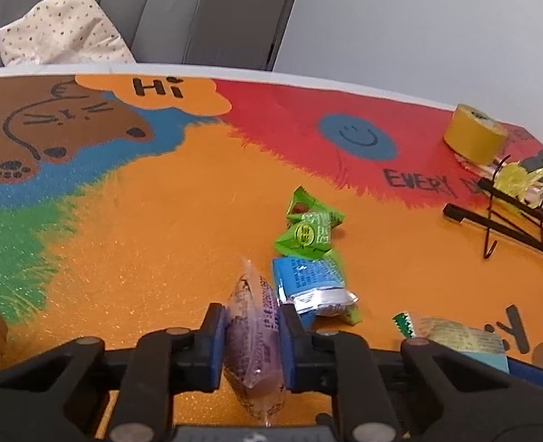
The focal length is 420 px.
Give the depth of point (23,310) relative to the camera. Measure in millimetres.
193

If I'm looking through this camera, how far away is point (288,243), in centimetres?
26.2

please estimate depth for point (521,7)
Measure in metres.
0.749

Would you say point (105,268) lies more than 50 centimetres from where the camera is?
No.

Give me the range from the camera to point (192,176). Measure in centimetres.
31.5

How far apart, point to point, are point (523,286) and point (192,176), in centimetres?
31.3

